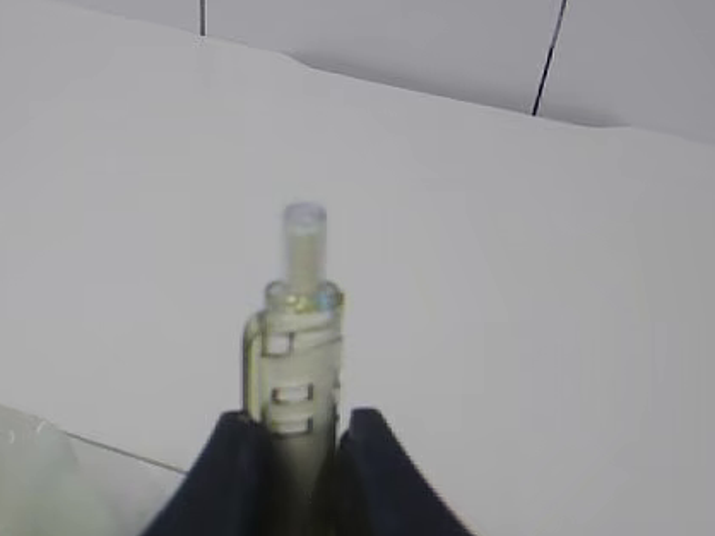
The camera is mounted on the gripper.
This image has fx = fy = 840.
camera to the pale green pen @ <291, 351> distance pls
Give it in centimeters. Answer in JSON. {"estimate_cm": 10.7}
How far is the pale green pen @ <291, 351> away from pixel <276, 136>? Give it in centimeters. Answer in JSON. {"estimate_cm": 74.3}
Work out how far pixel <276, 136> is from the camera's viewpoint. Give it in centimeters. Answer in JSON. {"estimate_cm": 83.3}
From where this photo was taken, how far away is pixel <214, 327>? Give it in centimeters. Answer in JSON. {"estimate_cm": 60.4}
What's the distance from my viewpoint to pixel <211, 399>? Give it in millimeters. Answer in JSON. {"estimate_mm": 551}
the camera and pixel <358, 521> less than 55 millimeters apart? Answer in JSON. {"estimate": false}
